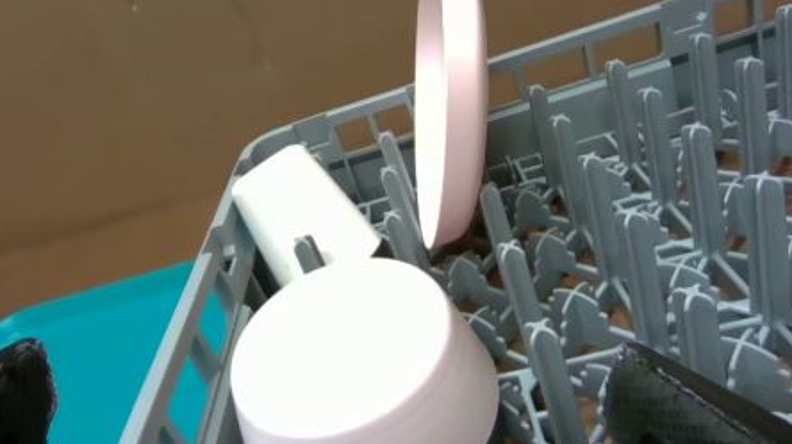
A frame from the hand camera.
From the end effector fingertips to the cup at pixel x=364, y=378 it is 13.2 centimeters.
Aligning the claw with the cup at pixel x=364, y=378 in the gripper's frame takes 1.4 centimeters right and 9.3 centimeters down.
